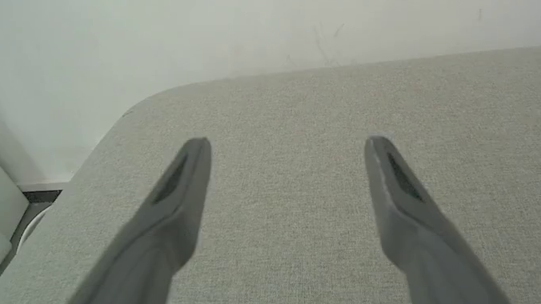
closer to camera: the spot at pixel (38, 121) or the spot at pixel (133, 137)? spot at pixel (133, 137)
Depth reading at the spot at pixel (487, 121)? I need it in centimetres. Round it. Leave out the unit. 35
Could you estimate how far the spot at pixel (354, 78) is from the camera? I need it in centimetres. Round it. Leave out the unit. 48
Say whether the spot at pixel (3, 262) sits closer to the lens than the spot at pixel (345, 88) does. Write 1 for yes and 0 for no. 0
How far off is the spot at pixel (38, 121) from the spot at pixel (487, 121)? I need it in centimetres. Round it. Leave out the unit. 91
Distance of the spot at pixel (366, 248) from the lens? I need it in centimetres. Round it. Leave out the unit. 29
